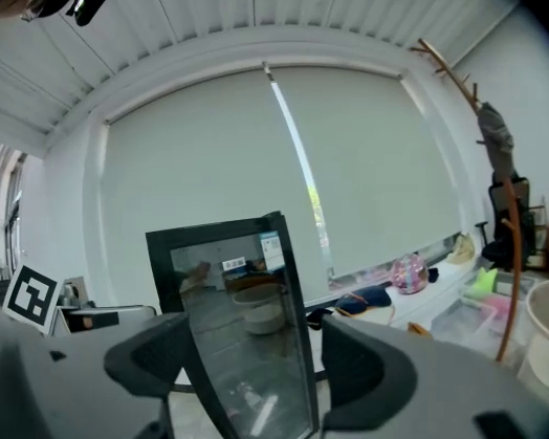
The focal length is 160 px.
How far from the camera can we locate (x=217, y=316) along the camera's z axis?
0.973 ft

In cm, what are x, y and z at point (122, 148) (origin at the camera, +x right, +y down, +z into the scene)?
(-136.4, -70.8, 101.0)

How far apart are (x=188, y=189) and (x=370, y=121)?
1.638m

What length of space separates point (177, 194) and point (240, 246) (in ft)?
2.999

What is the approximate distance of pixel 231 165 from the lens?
1.072 meters

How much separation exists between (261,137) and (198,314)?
1174 millimetres

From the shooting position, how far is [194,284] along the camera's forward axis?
286 millimetres

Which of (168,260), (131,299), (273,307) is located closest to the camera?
(168,260)

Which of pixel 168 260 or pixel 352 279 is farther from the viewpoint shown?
pixel 352 279

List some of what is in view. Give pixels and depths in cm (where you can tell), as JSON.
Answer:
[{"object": "drawn roller blinds", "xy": [232, 154], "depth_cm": 108.3}, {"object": "glass fridge door", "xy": [251, 364]}]

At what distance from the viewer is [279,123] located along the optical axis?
114.8 centimetres

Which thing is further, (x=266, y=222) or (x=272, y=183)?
(x=272, y=183)

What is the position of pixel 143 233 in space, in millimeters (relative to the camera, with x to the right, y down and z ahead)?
(-985, 84, 946)

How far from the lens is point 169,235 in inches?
11.00

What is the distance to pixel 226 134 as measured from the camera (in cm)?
110.0

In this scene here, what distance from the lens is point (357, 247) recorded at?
1069mm

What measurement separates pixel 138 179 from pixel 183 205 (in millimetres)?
505

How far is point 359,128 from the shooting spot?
3.966 ft
